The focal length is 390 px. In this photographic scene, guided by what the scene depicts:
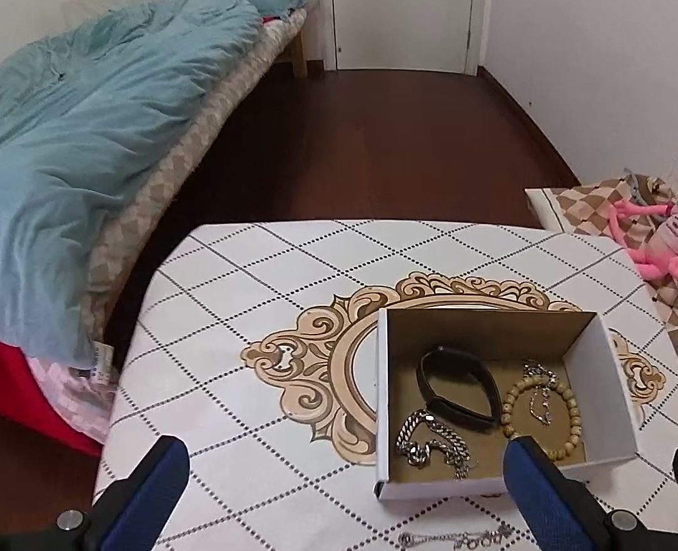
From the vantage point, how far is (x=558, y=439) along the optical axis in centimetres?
24.9

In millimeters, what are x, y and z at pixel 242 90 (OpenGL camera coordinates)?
(-247, 490, -900)

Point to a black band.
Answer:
(459, 390)

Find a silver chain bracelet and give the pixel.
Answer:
(432, 443)

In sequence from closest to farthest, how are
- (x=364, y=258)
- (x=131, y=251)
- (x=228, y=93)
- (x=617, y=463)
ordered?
(x=617, y=463), (x=364, y=258), (x=131, y=251), (x=228, y=93)

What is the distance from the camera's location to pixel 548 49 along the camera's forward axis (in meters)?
1.19

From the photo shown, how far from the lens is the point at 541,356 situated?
0.29m

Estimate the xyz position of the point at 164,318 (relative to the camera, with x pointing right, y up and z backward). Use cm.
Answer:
(-17.2, -3.9, -35.1)

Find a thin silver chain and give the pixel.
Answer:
(457,539)

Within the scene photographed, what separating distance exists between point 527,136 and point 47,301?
1794 mm

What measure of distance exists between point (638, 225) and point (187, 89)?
1.01 metres

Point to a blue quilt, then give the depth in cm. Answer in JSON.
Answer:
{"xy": [40, 165], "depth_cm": 32.7}

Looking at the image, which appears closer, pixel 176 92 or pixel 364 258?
pixel 364 258

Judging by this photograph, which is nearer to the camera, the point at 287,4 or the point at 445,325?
the point at 445,325

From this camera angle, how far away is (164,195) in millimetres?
563

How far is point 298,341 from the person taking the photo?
0.33 meters

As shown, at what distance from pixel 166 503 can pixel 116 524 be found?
0.079ft

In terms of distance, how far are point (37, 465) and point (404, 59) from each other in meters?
2.52

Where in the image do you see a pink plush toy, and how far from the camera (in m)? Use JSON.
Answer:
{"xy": [665, 227], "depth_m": 0.603}

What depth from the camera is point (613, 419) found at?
0.686ft

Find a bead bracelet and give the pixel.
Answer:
(569, 421)

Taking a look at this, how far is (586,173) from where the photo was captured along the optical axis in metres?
1.08

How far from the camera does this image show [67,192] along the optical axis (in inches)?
13.52
